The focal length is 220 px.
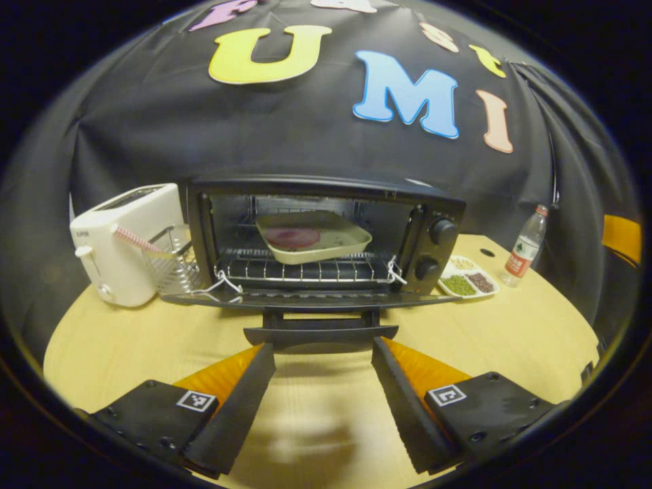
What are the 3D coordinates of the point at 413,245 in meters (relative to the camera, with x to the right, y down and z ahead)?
(0.119, 0.001, 0.277)

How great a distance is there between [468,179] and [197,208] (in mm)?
766

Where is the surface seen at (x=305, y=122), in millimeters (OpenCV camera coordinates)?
(-47, -344, 459)

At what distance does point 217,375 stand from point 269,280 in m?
0.23

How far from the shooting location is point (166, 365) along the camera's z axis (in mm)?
176

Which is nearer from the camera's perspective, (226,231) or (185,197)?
(226,231)

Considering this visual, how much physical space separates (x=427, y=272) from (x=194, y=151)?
1.935ft

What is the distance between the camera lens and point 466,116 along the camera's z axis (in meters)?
0.49

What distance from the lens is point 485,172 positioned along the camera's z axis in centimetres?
58.9

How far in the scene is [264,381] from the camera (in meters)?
0.11

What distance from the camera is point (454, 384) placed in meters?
0.07

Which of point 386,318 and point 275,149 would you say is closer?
point 386,318

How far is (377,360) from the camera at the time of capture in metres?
0.12

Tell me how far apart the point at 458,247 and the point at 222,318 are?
2.108 feet

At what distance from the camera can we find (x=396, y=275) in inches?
11.84

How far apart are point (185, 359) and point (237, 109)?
583 millimetres

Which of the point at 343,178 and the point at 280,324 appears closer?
the point at 280,324

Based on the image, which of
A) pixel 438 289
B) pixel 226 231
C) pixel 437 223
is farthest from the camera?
pixel 438 289

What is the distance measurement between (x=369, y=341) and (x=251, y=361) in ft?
0.29

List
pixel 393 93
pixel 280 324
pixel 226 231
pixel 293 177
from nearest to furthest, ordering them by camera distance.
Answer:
1. pixel 280 324
2. pixel 293 177
3. pixel 226 231
4. pixel 393 93

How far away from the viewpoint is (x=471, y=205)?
0.64 metres

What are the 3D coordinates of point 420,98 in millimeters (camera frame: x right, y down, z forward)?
(286, -491, 460)

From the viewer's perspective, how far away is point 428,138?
52.4cm
